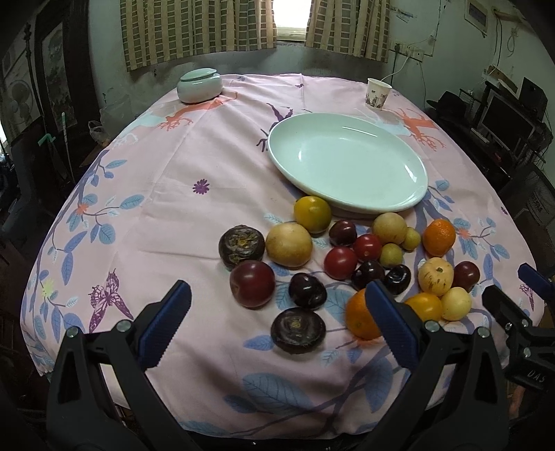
1. If columns are counted from the image's right edge, is the red plum's column number minus the paper cup's positive or negative?
positive
2. If this camera image were flipped horizontally twice, which side of the dark wrinkled fruit near [298, 330] would the lidded pale green jar be on: left or right?
left
3. Suppose the length of the red plum minus the length of the lidded pale green jar came out above zero. Must something have gone wrong?
yes
4. If the wrist camera were rolled a half turn about its viewing axis before the shot, which side of the red plum would the paper cup appear on, right or left?
left
5. Would the lens need a shorter focus distance for the red plum than for the paper cup?
yes
6. Would the red plum lead if the red plum and the lidded pale green jar got reeled in toward the camera together?
yes
